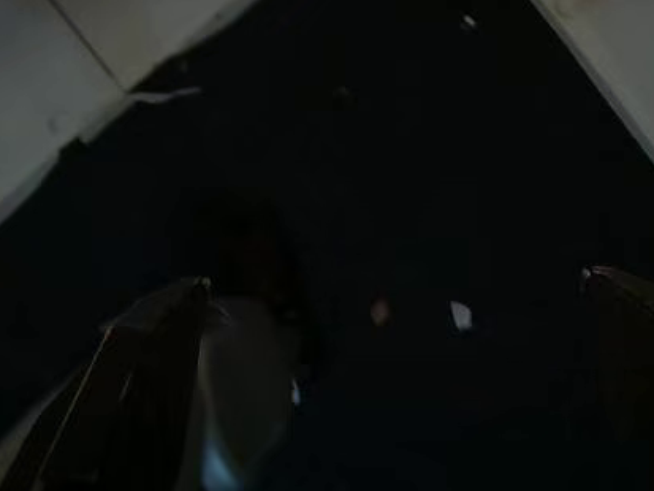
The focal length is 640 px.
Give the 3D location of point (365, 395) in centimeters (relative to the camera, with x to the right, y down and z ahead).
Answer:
(3.8, 14.4, 62.4)

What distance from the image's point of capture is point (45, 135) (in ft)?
2.100

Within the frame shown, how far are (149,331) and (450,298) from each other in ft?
1.793

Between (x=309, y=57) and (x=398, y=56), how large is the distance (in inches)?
3.36

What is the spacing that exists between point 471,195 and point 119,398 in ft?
1.817

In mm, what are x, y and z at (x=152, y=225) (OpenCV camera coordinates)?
(-173, -20, 639)

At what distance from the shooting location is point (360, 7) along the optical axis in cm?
59.4

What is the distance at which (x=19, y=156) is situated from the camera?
644 millimetres

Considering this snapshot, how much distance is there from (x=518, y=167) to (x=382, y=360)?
0.745 feet

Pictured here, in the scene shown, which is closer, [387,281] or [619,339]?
[619,339]

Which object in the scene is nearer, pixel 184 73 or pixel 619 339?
pixel 619 339

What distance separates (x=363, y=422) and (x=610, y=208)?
1.026 feet

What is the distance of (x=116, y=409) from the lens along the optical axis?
0.077m

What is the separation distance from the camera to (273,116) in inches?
24.21

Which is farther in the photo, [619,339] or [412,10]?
[412,10]

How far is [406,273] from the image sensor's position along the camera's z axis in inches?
24.21

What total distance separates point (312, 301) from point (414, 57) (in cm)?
25.4

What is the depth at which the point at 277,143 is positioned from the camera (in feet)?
2.024

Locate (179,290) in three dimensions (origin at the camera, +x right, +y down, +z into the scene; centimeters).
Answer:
(-2.3, 0.7, 10.3)

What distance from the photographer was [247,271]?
24.75 inches

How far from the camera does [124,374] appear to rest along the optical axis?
8.1 cm
